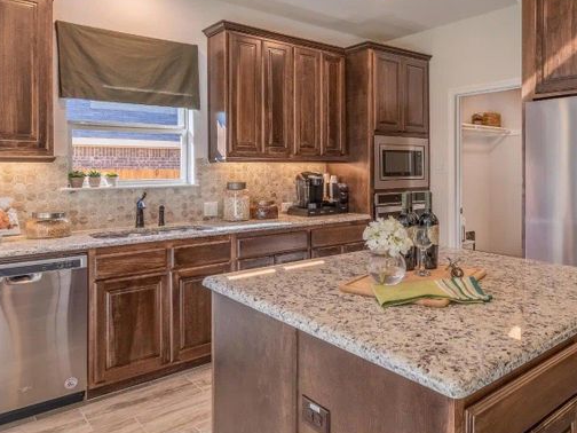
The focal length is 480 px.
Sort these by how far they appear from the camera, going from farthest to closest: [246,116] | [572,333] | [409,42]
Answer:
1. [409,42]
2. [246,116]
3. [572,333]

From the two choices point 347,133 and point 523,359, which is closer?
point 523,359

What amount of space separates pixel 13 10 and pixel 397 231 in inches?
105

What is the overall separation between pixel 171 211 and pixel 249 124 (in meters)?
0.92

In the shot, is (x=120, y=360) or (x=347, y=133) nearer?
(x=120, y=360)

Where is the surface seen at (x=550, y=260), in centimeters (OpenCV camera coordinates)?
(165, 28, 291)

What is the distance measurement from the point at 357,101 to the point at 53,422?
130 inches

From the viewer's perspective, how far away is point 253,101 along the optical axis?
3.91 m

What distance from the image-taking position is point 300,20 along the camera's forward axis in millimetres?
4501

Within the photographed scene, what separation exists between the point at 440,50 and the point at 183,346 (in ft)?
11.6

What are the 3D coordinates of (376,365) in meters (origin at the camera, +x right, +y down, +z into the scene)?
(0.22, 0.37, 1.23)

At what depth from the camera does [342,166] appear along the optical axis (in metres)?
4.68

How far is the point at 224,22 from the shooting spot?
12.1ft

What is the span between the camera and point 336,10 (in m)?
4.21

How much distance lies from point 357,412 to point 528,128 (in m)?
2.44

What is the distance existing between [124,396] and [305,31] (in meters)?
3.43

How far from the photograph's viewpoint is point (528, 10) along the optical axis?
2994mm

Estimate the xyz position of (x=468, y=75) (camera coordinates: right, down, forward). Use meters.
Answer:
(1.69, -1.32, 4.30)

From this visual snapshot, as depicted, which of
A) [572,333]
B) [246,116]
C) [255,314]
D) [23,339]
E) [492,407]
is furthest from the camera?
[246,116]

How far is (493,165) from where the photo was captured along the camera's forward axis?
19.9 ft

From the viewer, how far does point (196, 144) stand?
3.99 meters

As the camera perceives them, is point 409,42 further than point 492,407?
Yes

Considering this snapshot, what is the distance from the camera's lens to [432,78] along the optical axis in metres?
4.68
